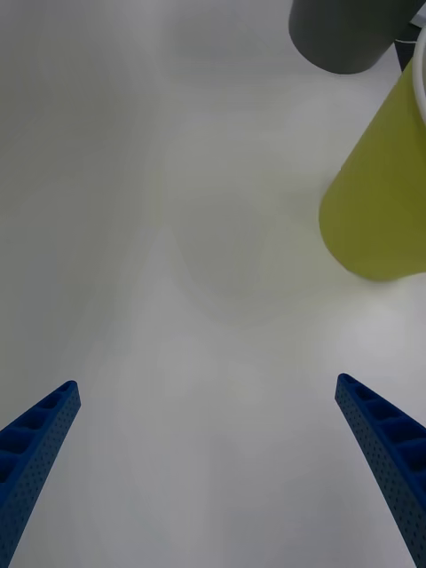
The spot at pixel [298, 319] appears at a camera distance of 434 mm.
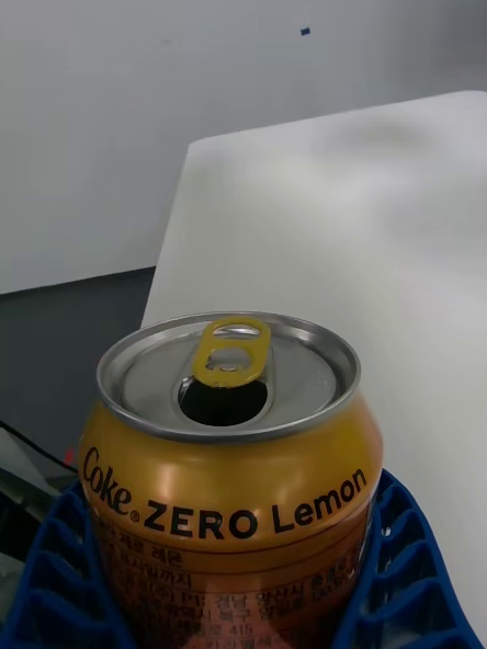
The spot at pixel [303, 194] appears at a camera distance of 579 mm.
